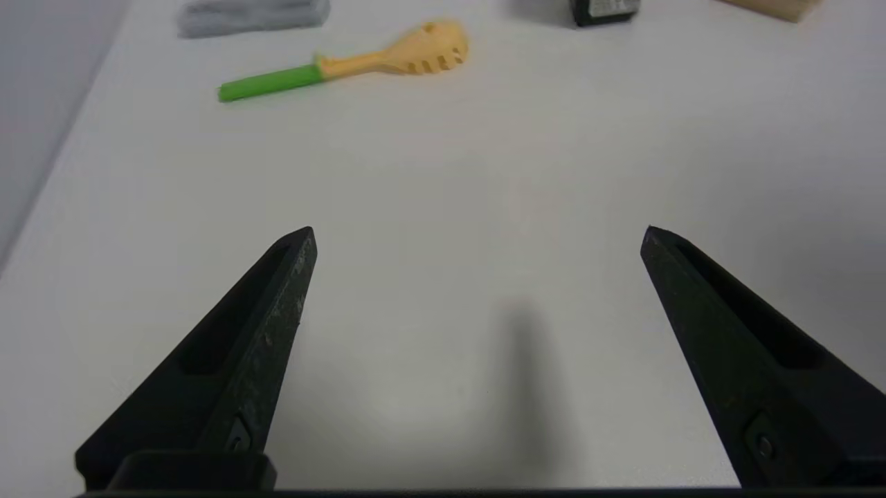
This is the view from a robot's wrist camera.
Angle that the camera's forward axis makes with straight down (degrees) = 34
